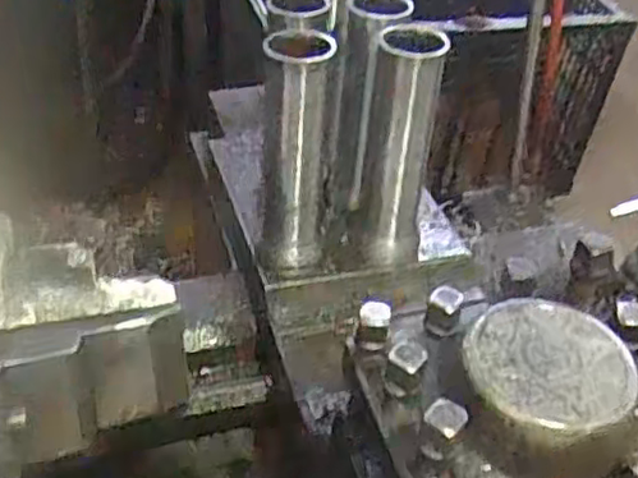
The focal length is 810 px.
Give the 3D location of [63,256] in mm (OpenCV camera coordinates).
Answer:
(-153, 10, 478)

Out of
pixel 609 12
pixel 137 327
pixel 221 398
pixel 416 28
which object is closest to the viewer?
pixel 137 327

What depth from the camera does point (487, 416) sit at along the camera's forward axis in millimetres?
379

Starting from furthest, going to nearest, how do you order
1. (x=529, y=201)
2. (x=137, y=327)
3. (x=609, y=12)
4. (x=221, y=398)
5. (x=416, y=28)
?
(x=609, y=12), (x=529, y=201), (x=221, y=398), (x=416, y=28), (x=137, y=327)

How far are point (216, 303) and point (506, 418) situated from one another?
0.52 metres

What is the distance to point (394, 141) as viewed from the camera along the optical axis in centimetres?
62.3

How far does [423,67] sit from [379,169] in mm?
92

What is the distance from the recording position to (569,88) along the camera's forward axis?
1896mm

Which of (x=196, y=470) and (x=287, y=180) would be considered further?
(x=196, y=470)

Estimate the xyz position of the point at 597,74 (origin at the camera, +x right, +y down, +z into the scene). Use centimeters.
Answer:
(62.8, -37.1, 186.3)

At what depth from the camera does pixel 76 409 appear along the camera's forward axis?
16.98 inches

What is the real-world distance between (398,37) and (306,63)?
7.7 centimetres

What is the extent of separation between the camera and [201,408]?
67.0 cm

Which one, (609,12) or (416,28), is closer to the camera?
(416,28)

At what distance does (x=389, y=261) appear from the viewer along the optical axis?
0.68 meters

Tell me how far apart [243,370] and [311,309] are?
8.7cm

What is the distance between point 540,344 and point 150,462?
42.0 centimetres

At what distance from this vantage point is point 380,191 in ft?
2.13

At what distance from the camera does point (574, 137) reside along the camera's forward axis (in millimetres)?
1932

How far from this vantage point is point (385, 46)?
586 mm

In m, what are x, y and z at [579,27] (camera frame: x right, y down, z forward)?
(0.586, -0.476, 1.854)

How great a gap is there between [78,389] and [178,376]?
0.06 metres

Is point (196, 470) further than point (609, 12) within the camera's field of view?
No
